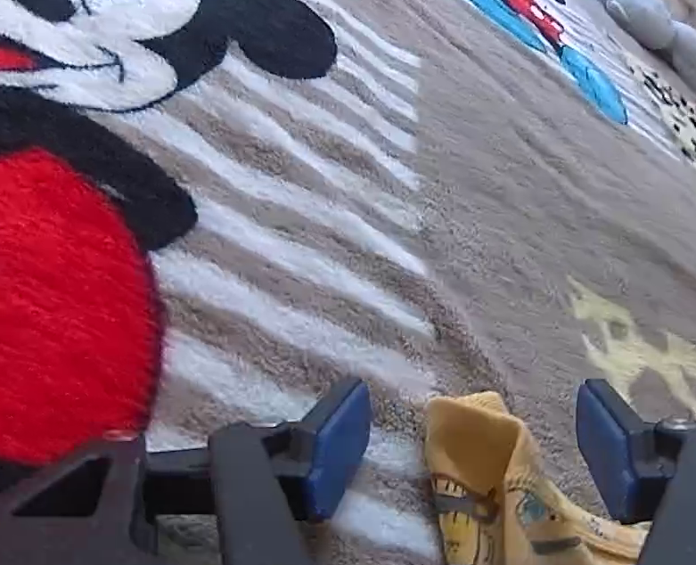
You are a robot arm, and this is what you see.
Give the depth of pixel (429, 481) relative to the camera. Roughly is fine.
16 centimetres
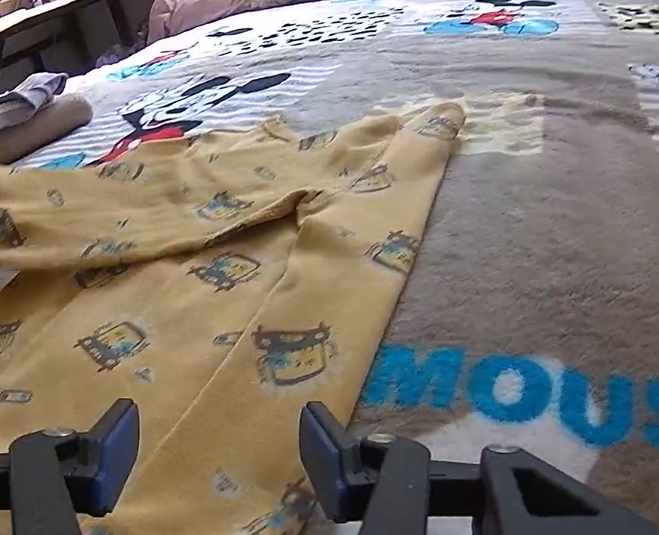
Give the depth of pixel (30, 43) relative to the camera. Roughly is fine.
192 centimetres
